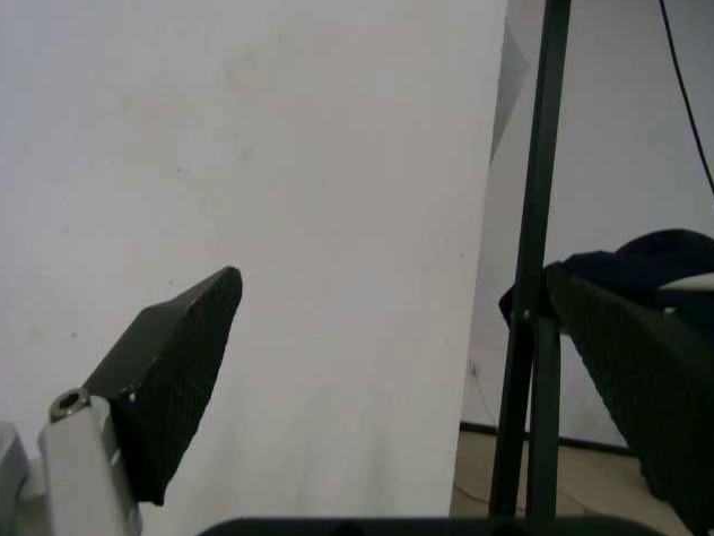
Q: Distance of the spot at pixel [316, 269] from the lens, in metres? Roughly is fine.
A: 0.25 metres.
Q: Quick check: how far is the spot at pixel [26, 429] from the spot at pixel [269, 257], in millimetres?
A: 154 millimetres
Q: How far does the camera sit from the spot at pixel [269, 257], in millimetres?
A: Roughly 244 millimetres.
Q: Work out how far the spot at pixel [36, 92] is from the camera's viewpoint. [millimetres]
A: I'd estimate 211 millimetres.
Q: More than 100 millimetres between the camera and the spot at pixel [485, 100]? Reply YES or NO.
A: YES.
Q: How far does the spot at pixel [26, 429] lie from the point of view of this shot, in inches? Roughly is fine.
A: It's 8 inches away.
